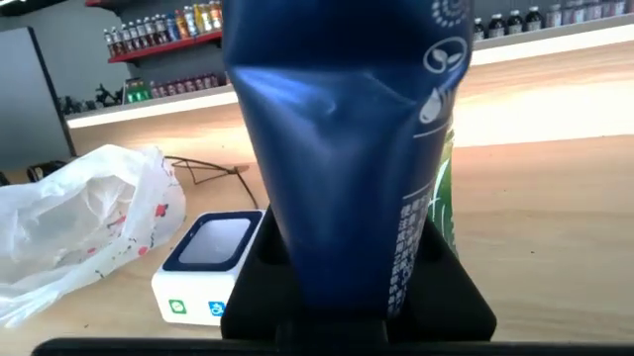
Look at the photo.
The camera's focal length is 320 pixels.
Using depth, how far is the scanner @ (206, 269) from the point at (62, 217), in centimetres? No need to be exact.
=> 38cm.
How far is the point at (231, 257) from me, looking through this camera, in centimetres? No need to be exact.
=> 31cm.
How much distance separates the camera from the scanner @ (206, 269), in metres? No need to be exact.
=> 0.30m.
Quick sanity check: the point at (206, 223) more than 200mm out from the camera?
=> Yes.
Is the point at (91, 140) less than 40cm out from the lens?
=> No.
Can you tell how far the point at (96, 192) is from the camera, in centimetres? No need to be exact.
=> 56cm.
